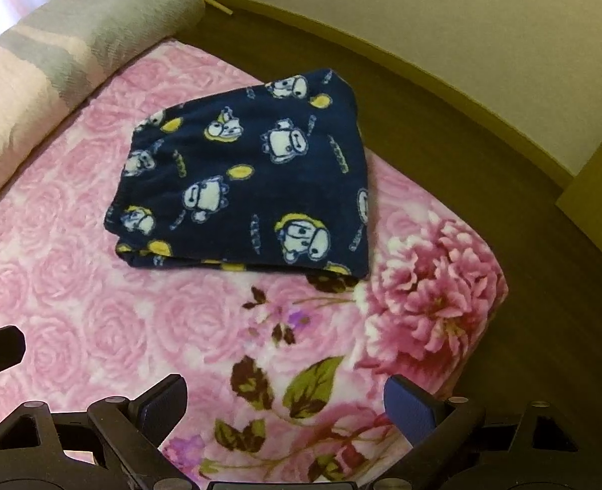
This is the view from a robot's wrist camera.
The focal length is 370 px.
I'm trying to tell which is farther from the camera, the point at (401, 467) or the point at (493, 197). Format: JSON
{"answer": "point at (493, 197)"}
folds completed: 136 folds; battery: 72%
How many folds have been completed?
136 folds
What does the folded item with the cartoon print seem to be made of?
Soft fleece fabric
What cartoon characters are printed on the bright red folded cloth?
The folded cloth is dark navy blue, not red, and its print shows white cartoon animal characters.
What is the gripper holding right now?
The gripper isn't holding anything; its jaws are open and apart.
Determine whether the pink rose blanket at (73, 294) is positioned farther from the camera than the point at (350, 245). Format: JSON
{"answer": true}
